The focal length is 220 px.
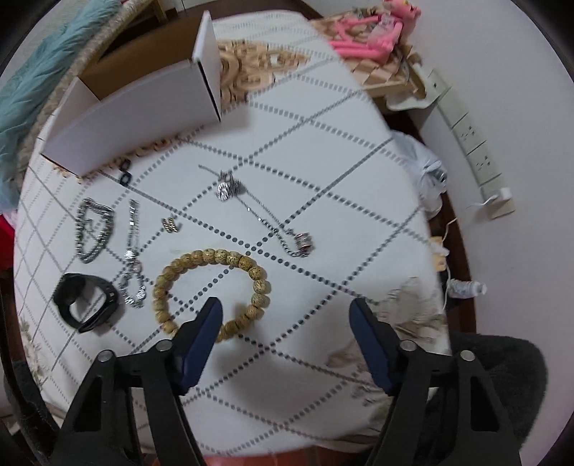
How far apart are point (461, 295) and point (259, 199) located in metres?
0.65

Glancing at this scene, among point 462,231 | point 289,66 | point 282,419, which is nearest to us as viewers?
point 282,419

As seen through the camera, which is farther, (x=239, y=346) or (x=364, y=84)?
(x=364, y=84)

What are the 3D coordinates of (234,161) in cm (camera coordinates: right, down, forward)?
(-3.9, -6.4, 15.9)

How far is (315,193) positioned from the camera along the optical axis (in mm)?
154

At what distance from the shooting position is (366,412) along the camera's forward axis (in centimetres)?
12.5

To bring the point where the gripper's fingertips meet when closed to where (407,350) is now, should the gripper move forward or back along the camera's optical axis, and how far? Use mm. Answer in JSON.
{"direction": "back", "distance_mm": 63}

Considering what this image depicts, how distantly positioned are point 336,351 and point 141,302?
149 mm

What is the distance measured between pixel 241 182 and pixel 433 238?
58.5 centimetres

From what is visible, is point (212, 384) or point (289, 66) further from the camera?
point (289, 66)

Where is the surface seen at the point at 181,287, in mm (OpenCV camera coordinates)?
(-74, 31, 143)

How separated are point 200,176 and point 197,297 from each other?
0.298ft

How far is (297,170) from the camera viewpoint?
157 millimetres

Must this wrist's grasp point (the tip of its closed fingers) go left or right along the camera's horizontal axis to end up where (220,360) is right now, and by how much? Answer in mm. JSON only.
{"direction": "left", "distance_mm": 47}

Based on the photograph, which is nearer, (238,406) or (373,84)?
(238,406)

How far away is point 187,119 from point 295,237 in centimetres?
13.3

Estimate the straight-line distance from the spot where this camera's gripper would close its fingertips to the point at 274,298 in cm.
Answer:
1.5

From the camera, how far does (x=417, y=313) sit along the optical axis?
13.7cm

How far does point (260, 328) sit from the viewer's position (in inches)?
5.45

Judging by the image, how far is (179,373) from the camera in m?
0.06

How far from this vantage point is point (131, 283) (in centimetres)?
14.3

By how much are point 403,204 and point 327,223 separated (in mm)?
65

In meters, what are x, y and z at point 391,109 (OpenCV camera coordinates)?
(0.297, -0.375, 0.483)

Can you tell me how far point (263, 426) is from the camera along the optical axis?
124mm

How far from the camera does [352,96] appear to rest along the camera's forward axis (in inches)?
6.77

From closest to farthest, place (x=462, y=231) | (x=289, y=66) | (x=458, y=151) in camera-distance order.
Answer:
1. (x=289, y=66)
2. (x=458, y=151)
3. (x=462, y=231)

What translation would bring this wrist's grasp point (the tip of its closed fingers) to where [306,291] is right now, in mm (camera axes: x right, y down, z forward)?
(13, -5, 13)
